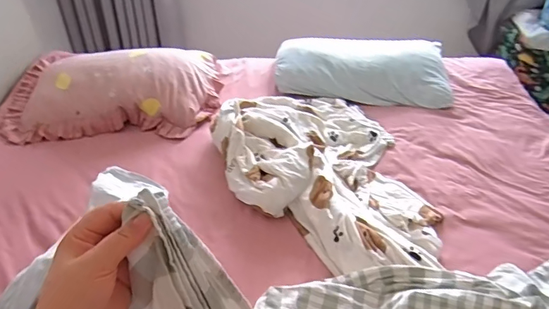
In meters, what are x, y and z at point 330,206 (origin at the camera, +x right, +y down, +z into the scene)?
(0.141, 0.131, 1.118)

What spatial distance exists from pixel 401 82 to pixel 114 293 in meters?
1.456

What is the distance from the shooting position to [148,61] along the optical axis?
4.935 ft

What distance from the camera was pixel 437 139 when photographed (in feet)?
4.893

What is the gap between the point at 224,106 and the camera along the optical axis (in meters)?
1.378

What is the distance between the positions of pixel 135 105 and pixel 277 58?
59.0cm

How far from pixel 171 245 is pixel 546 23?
8.541 feet

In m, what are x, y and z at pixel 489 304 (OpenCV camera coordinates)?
(0.390, 0.272, 0.807)

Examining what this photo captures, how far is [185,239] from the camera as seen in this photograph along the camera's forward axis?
36.8 centimetres

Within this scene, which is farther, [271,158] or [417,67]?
[417,67]

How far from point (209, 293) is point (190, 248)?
0.139 feet

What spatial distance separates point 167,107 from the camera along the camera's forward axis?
1.455 meters

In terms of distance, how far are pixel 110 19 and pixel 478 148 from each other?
6.275 feet

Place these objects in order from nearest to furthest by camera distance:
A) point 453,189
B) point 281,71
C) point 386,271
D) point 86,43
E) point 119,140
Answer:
point 386,271 < point 453,189 < point 119,140 < point 281,71 < point 86,43

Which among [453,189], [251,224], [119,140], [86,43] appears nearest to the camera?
[251,224]

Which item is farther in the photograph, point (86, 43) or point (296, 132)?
point (86, 43)

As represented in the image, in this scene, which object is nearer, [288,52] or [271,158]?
[271,158]

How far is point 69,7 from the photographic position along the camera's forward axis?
2286 mm

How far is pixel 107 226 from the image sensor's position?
362 mm

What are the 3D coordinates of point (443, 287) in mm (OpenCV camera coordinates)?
(334, 264, 876)

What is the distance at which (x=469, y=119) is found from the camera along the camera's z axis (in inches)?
62.41

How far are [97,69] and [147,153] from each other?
359mm

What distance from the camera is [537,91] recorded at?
246.4 centimetres
